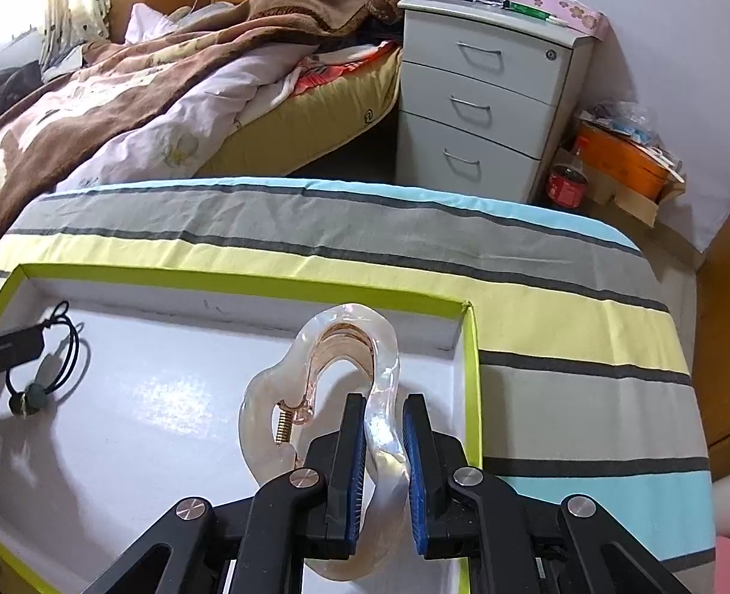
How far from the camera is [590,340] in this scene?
166 mm

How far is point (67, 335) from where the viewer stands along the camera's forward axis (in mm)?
164

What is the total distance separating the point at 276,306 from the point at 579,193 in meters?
0.91

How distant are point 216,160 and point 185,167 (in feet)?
0.27

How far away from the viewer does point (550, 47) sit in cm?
53.2

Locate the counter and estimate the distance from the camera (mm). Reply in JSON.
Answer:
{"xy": [563, 343], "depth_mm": 166}

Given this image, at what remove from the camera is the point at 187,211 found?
0.23 metres

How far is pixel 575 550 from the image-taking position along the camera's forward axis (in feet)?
0.15

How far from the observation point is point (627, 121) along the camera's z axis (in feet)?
2.45

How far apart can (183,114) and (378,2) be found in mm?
576

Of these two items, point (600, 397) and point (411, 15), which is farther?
point (411, 15)

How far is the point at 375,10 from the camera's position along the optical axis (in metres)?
0.72

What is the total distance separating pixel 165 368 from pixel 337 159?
3.110 ft

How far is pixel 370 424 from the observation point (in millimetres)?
106

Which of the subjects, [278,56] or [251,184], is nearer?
[251,184]

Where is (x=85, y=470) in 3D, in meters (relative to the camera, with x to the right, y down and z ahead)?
(-0.130, 0.077, 0.119)

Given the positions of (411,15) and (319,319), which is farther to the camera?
(411,15)

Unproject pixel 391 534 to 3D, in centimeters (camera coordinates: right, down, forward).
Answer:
(0.7, 6.5, 8.6)
